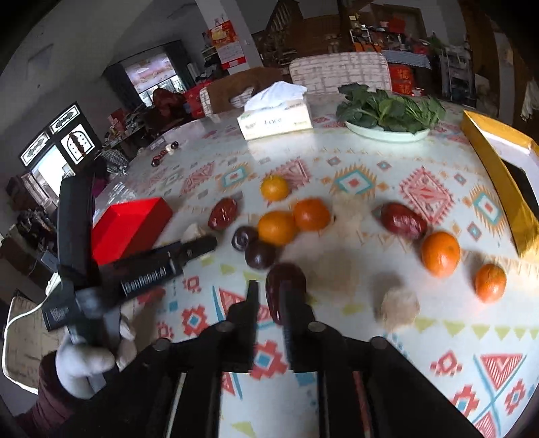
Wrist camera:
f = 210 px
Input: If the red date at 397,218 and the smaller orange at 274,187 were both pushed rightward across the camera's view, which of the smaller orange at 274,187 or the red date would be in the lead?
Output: the red date
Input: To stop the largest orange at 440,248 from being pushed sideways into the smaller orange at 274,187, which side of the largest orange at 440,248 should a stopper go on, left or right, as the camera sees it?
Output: left
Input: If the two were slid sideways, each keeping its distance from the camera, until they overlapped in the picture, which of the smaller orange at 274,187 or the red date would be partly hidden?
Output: the smaller orange
